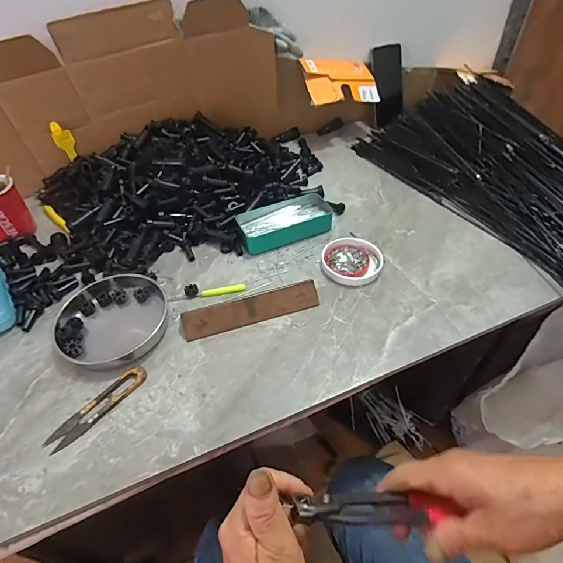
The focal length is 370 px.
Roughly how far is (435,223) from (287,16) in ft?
2.110

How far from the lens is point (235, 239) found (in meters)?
0.600

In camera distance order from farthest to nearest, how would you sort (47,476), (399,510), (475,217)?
(475,217)
(47,476)
(399,510)

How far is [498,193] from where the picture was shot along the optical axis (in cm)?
64.8

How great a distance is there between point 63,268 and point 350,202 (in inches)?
19.62

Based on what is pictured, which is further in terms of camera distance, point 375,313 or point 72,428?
point 375,313

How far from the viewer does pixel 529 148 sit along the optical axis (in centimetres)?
67.0

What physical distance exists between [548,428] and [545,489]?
573mm

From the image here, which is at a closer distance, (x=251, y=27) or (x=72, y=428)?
(x=72, y=428)

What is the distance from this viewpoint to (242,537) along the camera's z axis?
26.1 centimetres

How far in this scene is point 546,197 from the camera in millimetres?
606

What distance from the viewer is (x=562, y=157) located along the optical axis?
25.99 inches

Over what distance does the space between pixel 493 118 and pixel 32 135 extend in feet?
2.892

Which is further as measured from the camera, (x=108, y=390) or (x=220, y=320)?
(x=220, y=320)

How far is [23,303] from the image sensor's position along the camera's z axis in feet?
1.734

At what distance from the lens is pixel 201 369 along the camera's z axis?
1.499 ft

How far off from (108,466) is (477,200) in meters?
0.677

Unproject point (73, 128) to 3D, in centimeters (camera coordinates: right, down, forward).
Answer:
(-39.6, -29.0, 70.7)

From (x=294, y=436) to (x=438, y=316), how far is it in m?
0.816

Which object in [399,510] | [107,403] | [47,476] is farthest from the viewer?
[107,403]

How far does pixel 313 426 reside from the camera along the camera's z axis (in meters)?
1.192

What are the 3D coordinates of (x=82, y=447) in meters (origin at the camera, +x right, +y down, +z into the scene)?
(-0.211, 0.176, 0.397)

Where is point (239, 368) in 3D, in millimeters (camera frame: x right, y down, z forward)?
(-51, 105, 455)
